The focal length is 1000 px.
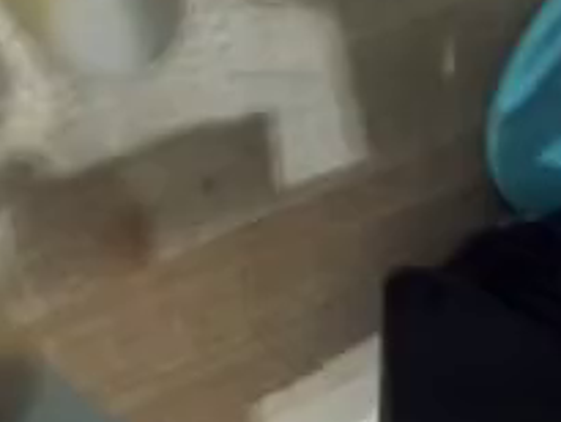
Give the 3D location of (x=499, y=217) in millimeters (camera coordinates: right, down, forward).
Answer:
(46, 1, 205)

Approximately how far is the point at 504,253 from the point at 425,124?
0.026 meters

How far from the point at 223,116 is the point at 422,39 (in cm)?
3.7

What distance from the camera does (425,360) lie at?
146mm

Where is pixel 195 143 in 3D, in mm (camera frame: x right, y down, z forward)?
(-12, -10, 147)

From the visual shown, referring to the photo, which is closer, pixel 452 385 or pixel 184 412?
pixel 452 385

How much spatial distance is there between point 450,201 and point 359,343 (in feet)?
0.104

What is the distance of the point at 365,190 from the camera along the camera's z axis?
0.170 m

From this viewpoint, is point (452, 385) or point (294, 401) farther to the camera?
point (294, 401)

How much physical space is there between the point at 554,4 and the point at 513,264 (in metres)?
0.047

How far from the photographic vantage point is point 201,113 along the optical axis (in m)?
0.145

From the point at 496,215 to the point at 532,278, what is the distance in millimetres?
41

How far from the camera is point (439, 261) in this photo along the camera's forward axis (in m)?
0.191

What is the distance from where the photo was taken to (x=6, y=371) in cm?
6.0

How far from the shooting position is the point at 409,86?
164 millimetres

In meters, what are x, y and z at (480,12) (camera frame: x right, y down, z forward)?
(0.034, -0.033, 0.165)

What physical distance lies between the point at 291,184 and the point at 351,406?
2.21 inches

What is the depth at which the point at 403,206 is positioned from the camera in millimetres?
177

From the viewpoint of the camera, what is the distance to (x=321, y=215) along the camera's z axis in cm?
16.7

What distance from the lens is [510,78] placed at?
0.154 metres
